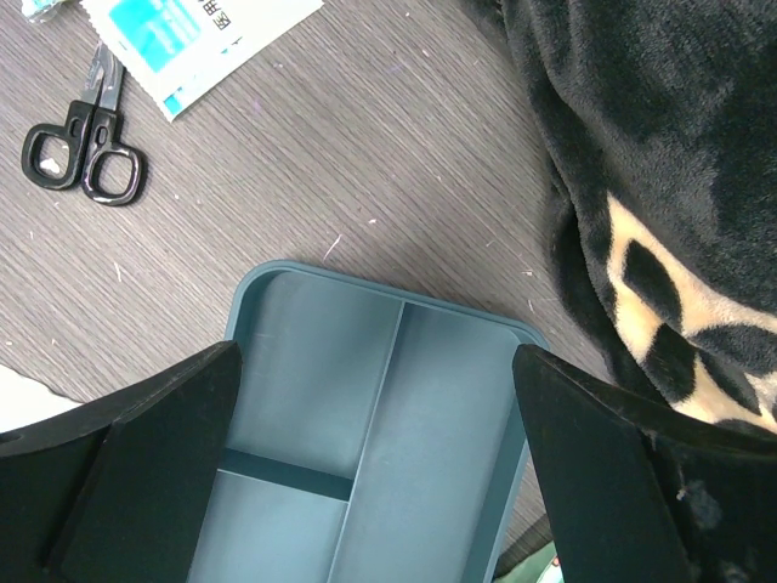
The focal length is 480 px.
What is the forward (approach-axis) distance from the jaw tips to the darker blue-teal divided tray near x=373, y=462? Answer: Around 15mm.
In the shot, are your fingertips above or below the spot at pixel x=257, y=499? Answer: Above.
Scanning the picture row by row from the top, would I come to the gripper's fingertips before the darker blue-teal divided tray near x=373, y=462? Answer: Yes.
